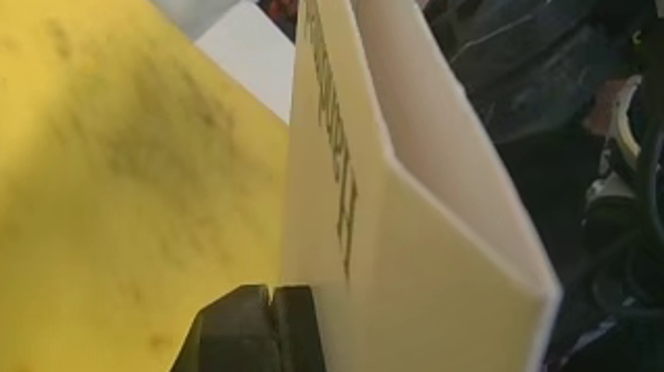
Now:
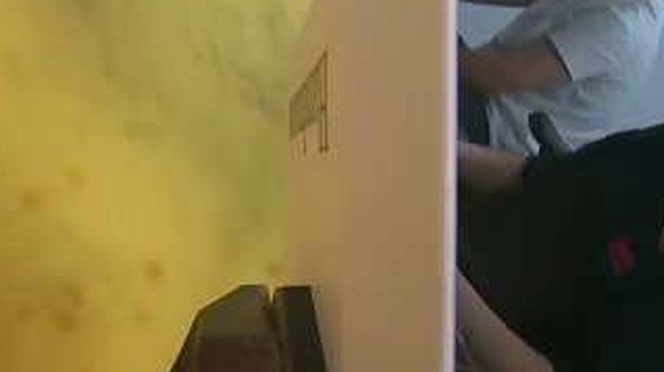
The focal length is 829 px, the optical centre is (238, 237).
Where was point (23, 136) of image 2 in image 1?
out of view
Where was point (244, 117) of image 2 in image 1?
[115, 187]
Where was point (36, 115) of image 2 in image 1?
out of view
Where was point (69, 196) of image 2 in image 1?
out of view
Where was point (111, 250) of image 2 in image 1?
out of view
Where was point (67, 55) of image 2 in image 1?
out of view
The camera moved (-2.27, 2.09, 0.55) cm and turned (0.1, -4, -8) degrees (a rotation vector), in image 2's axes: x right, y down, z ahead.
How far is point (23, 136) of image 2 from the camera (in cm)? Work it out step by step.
Match in image 1: out of view, so can't triangulate
Depth ≈ 19.2 cm
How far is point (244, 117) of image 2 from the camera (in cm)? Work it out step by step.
Match in image 1: (115, 187)
Lens distortion: small
Corrected for the turn = (115, 187) rotated by (-0.1, 4, 8) degrees = (181, 176)
Shift in x = 181 - 244 = -63 px
Pixels from centre = 181 - 238 = -57 px
Depth = (focal length * move right - pixels from centre * move ahead) / shift = (829 * (-2.27) - (-57) * 0.55) / (-63) = (-1881.83 - (-31.35)) / (-63) = -1850.48 / (-63) = 29.4 cm
